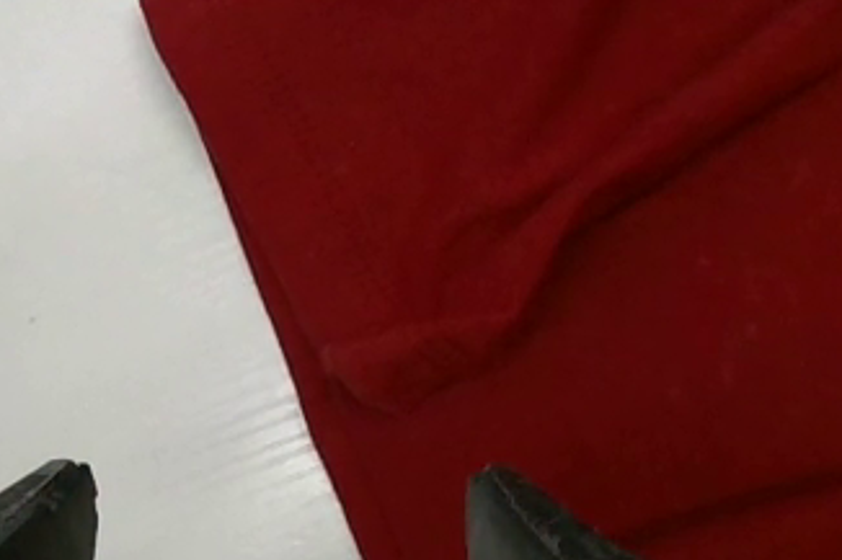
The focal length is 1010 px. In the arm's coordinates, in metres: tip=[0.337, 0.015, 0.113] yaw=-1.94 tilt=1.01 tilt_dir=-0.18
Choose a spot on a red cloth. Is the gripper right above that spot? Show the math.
Red cloth: at (670, 138)
Spot straight below the gripper: (404, 475)
Error right in the picture ≈ 0.062 m
Error up in the picture ≈ 0.073 m
Picture right, in the arm's axes = (cos(yaw), sin(yaw)) = (cos(-1.94), sin(-1.94)) = (-0.361, -0.933)
Picture up, in the arm's axes = (-sin(yaw), cos(yaw)) = (0.933, -0.361)
Move = error right × picture right + error up × picture up = 0.062 × (-0.361, -0.933) + 0.073 × (0.933, -0.361) = (0.046, -0.084) m
Target = tip + move = (0.337, 0.015) + (0.046, -0.084) = (0.383, -0.069) m
Distance to move = √(0.046² + (-0.084)²) = 0.096 m
Lined up (within 0.02 m)? 0.096 ≥ 0.02, so no
